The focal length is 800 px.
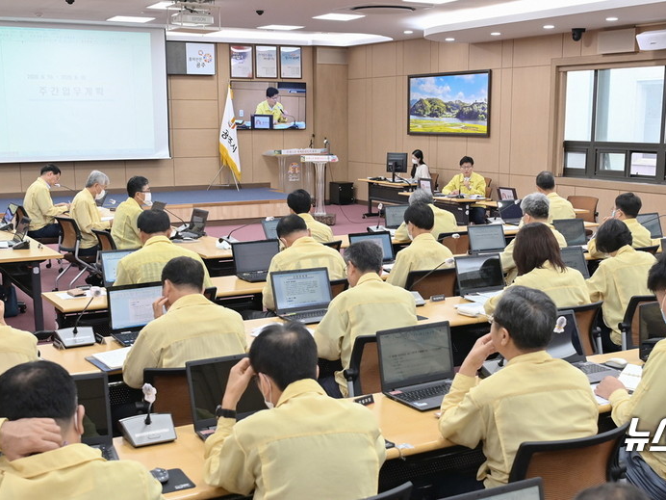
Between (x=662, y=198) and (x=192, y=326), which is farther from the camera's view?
(x=662, y=198)

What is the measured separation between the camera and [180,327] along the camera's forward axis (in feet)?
11.2

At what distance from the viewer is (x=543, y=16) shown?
979cm

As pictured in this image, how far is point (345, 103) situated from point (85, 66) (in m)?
5.09

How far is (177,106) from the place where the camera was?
565 inches

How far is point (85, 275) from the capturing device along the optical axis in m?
9.01

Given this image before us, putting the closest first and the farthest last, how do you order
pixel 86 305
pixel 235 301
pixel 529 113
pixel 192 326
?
pixel 192 326 → pixel 86 305 → pixel 235 301 → pixel 529 113

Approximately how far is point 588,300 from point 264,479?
2944mm

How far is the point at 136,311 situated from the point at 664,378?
2743 mm

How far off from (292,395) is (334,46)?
13.9m

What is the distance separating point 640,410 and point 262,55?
42.7ft

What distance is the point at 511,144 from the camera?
12312 millimetres

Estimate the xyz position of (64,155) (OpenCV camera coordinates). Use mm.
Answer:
(-4418, -1556, 13345)

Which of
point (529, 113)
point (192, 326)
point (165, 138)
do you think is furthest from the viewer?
point (165, 138)

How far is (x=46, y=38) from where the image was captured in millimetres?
12871

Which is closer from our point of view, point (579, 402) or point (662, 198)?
point (579, 402)

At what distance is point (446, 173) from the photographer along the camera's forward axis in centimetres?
1370

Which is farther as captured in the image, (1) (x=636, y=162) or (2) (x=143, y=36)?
(2) (x=143, y=36)

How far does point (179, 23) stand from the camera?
28.2 ft

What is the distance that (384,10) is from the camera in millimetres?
10604

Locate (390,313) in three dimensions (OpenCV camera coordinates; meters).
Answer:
(0.28, 0.31, 3.97)

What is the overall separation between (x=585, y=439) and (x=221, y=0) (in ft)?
28.2

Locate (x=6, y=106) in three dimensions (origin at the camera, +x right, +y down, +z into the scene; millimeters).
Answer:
(-5154, -2264, 12792)
